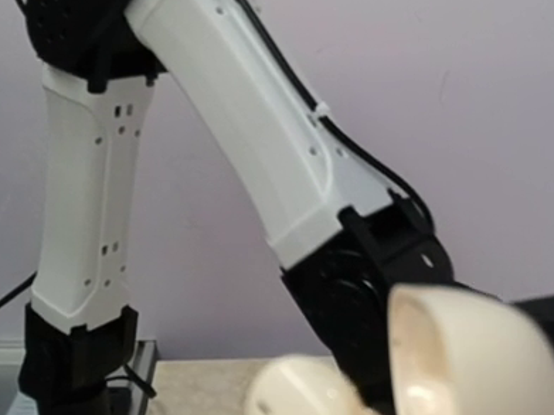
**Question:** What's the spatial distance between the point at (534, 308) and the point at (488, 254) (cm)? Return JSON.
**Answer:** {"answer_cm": 50.4}

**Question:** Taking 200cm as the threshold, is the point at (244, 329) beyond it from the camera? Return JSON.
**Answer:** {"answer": false}

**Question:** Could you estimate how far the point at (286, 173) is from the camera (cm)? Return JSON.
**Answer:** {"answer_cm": 36.4}

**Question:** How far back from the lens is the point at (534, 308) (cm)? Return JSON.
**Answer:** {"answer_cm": 32.7}

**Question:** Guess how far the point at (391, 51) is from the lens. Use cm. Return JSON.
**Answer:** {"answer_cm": 74.7}

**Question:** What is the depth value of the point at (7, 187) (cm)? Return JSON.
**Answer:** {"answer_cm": 77.2}

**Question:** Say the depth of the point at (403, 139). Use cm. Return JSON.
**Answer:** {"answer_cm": 77.4}

